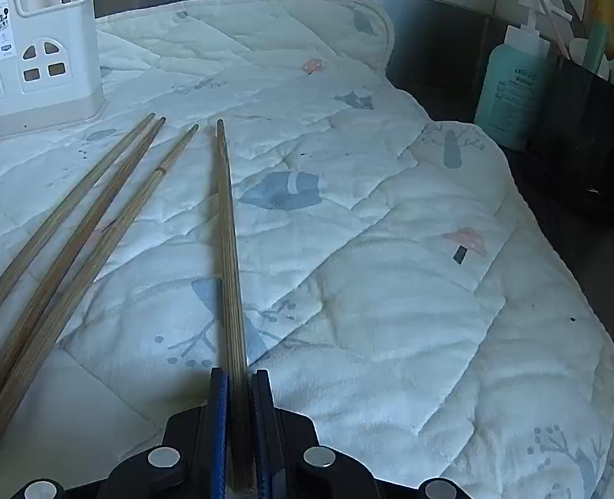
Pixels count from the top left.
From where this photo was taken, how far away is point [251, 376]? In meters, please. 0.115
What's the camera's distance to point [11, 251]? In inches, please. 6.3
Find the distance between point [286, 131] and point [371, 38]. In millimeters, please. 224
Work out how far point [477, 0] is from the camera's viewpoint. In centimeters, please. 41.9
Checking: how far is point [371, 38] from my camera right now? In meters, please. 0.411
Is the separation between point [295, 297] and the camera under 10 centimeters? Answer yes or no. no
